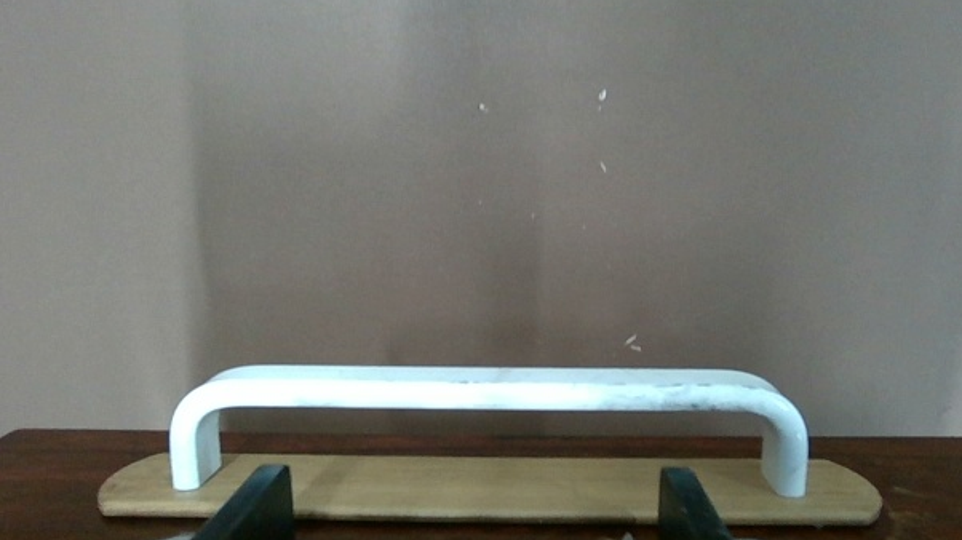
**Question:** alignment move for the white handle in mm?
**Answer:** 68 millimetres left and 26 millimetres up.

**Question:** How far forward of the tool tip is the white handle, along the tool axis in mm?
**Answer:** 20 millimetres.

